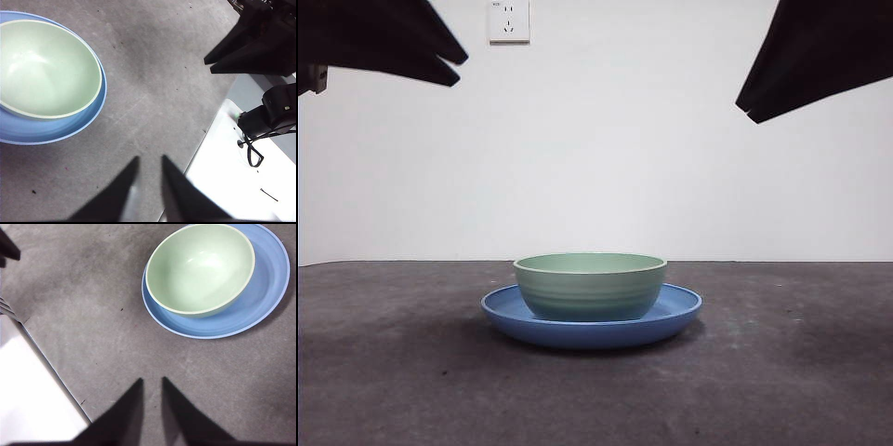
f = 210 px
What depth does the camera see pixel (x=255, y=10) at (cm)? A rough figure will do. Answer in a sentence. I'd estimate 24 cm.
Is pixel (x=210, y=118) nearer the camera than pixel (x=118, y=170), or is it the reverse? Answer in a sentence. Pixel (x=118, y=170) is closest.
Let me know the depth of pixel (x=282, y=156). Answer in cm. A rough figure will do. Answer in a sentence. The depth is 56 cm.
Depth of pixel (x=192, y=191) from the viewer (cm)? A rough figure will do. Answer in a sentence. Pixel (x=192, y=191) sits about 8 cm away.
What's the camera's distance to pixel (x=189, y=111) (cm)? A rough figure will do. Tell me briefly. 45 cm from the camera.
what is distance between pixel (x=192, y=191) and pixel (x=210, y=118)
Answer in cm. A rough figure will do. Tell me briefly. Looks like 41 cm.
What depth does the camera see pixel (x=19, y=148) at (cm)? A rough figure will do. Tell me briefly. 25 cm from the camera.
